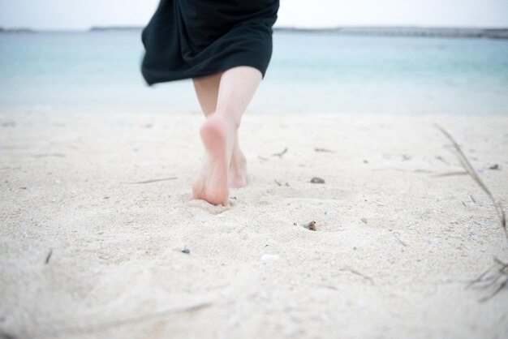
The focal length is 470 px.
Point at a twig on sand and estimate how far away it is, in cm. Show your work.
Location: (119, 322)
Edges: (35, 336), (212, 302)
Size in the image = √((212 − 35)² + (336 − 302)²) = 180 px
Real size ≈ 28.0 cm
Depth = focal length × real size / size in the image = 470 × 28.0 / 180 = 73.1 cm
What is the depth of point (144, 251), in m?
0.93
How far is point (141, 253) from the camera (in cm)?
92.6
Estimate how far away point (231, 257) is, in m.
0.92
